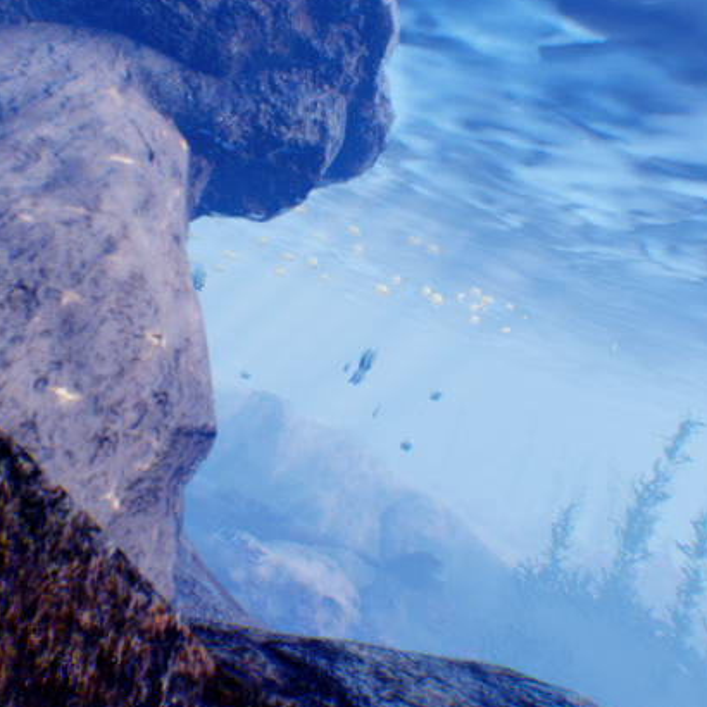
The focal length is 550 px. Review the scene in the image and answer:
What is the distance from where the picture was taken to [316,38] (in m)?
6.64

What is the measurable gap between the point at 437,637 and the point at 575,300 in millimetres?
14940

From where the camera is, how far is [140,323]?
5.24m

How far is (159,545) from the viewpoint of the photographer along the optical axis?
558 cm

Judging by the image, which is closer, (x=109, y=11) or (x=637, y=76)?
(x=109, y=11)

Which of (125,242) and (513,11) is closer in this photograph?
(125,242)

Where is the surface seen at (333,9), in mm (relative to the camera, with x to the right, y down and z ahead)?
(-251, -4337, 6486)

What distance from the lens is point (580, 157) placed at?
12779 mm

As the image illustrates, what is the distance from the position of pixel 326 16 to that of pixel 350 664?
22.6 feet

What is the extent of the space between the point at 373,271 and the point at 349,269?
11.4 ft

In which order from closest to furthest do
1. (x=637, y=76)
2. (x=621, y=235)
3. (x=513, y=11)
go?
(x=513, y=11), (x=637, y=76), (x=621, y=235)

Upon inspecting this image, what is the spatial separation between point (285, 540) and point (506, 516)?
3382 centimetres

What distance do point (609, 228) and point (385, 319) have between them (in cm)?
4697

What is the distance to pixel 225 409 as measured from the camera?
26.0 metres

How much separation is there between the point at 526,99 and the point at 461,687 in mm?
11412

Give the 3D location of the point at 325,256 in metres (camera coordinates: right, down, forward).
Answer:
(-2.07, -6.96, 38.02)

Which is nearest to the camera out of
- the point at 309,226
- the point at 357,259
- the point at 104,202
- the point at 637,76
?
the point at 104,202

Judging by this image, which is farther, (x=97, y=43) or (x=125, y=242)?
(x=97, y=43)

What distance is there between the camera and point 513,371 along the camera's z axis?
2502 inches

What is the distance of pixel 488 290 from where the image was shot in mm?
29452

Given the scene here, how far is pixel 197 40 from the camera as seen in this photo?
6.08 m

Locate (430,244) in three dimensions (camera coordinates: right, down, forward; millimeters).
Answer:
(3415, -5061, 24837)

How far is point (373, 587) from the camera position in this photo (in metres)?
17.6
